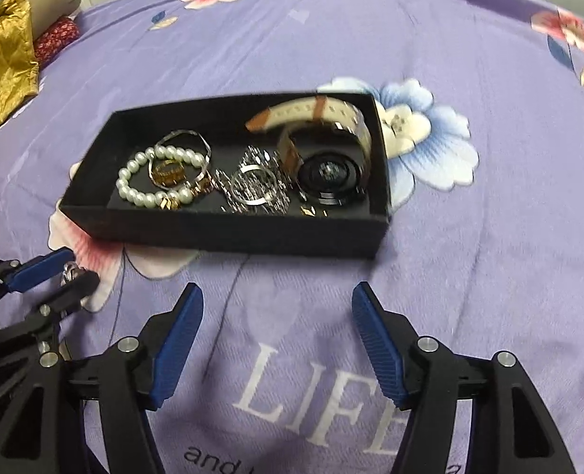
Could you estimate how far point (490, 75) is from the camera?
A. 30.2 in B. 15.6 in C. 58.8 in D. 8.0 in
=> D
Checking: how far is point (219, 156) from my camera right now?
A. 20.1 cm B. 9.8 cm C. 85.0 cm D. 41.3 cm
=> A
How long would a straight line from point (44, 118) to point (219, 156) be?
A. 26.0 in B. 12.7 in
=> B
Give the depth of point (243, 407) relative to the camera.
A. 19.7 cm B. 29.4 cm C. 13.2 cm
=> C
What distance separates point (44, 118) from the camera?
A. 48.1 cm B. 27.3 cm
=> B
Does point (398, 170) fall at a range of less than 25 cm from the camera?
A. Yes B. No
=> A
